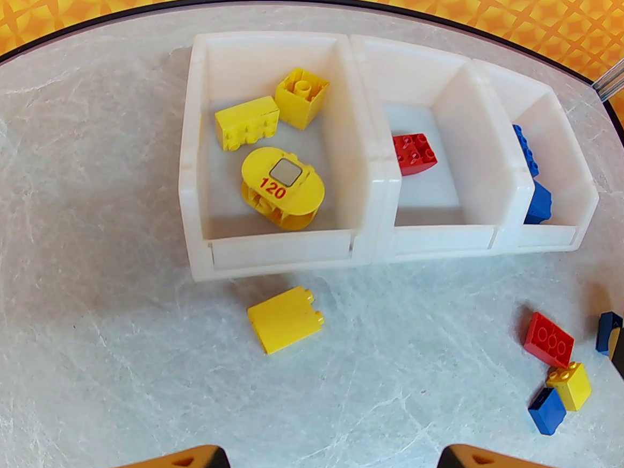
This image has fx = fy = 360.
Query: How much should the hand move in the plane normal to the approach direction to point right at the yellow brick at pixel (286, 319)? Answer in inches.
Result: 0.5 in left / 1.7 in down.
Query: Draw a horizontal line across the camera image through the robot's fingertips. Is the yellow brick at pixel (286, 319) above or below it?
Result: Above.
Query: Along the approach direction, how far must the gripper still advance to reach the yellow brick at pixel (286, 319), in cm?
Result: Around 13.1 cm.
